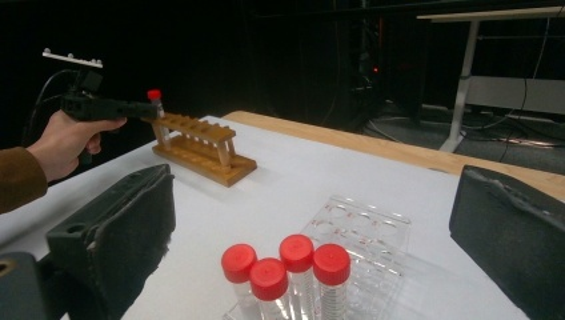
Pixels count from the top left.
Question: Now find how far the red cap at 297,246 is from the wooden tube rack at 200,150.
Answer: 42.4 cm.

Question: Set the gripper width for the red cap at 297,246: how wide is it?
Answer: 1.9 cm.

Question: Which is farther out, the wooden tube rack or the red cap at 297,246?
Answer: The wooden tube rack.

